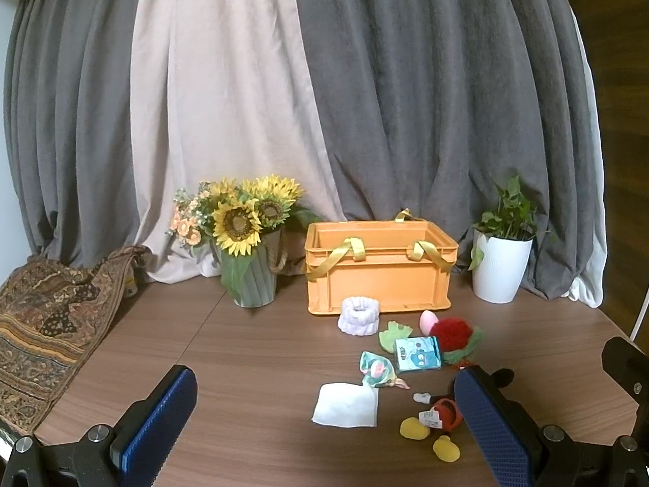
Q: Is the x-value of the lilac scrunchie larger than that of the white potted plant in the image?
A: No.
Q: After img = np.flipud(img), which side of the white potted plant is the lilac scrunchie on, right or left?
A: Left.
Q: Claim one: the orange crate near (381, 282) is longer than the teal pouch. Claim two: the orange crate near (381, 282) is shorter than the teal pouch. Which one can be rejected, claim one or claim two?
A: Claim two.
